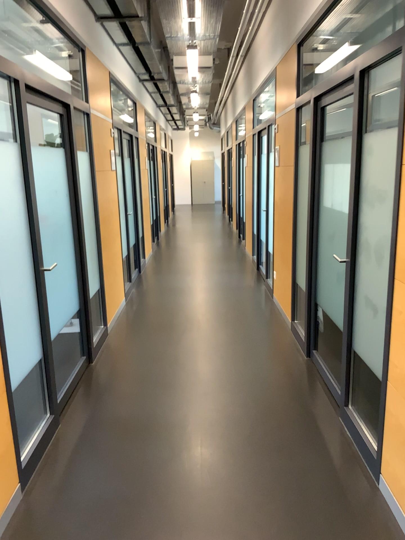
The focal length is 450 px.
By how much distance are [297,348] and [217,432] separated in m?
1.43

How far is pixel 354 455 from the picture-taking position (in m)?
2.48

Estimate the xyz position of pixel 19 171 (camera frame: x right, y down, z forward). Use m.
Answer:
(-0.94, -0.48, 2.31)

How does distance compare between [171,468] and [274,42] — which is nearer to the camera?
[171,468]

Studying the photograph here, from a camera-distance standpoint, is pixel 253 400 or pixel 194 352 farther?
pixel 194 352

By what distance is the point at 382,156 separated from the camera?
2.22 m

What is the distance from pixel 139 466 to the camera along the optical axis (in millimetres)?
2451

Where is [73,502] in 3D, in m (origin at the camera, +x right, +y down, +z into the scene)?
(-0.62, 1.16, 2.20)

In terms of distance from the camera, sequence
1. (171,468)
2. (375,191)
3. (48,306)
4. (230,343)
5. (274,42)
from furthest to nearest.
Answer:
(274,42), (230,343), (48,306), (171,468), (375,191)

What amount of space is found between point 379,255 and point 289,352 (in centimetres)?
178

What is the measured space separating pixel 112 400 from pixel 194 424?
656 mm

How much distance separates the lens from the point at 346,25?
13.4 feet

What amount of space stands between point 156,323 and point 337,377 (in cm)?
218

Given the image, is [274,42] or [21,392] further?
[274,42]

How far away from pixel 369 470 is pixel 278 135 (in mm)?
3256

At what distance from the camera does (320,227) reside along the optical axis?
333 cm

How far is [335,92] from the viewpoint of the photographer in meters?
2.82

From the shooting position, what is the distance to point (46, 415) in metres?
2.70

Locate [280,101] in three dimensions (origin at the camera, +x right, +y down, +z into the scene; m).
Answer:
(0.80, -1.65, 4.56)

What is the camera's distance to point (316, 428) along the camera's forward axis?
2752 millimetres

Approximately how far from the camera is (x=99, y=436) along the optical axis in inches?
107

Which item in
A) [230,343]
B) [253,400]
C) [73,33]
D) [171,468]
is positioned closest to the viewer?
[171,468]

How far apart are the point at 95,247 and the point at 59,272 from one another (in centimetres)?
92
